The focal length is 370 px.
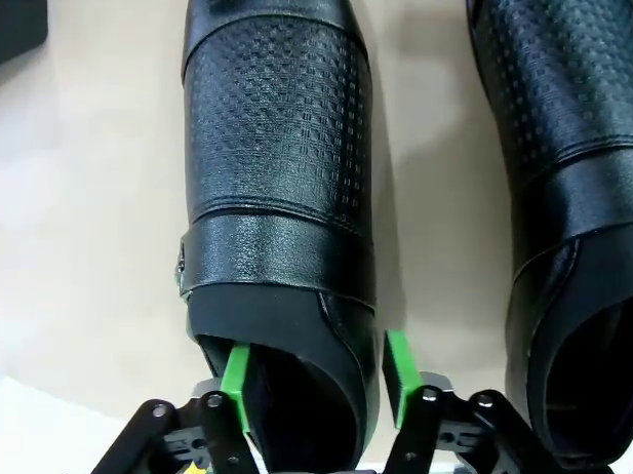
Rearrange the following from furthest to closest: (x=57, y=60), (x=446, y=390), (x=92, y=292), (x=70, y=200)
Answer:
(x=92, y=292) → (x=70, y=200) → (x=57, y=60) → (x=446, y=390)

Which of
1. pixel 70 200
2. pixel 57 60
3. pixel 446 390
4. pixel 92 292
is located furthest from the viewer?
pixel 92 292

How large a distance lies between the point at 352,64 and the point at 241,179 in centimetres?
5.6

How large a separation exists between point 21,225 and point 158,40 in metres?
0.225

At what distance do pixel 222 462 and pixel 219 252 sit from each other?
6.1 cm

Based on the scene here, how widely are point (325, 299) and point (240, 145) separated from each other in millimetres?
55

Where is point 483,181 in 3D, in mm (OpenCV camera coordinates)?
(81, -27, 166)

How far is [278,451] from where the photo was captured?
12.0cm

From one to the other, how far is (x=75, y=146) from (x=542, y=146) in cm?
26.8

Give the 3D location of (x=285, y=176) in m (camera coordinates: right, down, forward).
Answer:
(-0.009, -0.018, 0.111)

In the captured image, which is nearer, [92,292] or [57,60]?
[57,60]

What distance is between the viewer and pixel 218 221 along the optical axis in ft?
0.373

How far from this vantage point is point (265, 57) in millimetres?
113

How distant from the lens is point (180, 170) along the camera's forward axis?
20.2 cm

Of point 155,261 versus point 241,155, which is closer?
point 241,155

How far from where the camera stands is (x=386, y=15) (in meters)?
0.147

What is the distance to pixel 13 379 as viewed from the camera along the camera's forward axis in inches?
16.45

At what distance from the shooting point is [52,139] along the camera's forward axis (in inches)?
8.56

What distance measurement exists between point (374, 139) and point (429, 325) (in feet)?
0.359

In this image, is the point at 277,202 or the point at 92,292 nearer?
the point at 277,202

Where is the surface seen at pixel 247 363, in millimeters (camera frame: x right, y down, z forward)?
(-22, 40, 110)

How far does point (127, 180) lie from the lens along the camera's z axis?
0.214 meters

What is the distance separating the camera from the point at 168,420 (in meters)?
0.090
